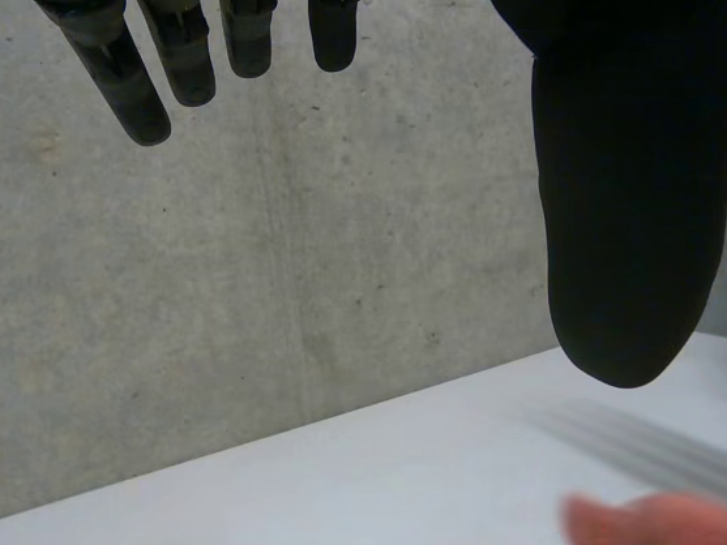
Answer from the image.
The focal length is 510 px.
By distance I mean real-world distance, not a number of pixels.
I'm wondering how far point x=59, y=408 is from point x=193, y=406. Reply in plain English.
Close to 15.2 centimeters.
How far is point x=490, y=180 from me, looking through this camera? Reply in plain English.
Estimated at 80.6 centimeters.
How far away from the viewer does point x=52, y=339 sit? Reply in plain English.
Estimated at 58.0 centimeters.
Which would the camera see as farther away: point x=282, y=493 or point x=193, y=406? Reply in plain English.
Point x=193, y=406, by depth.
How far away from the viewer does point x=92, y=360 sit? Reply in plain English.
59.9 centimeters, roughly.
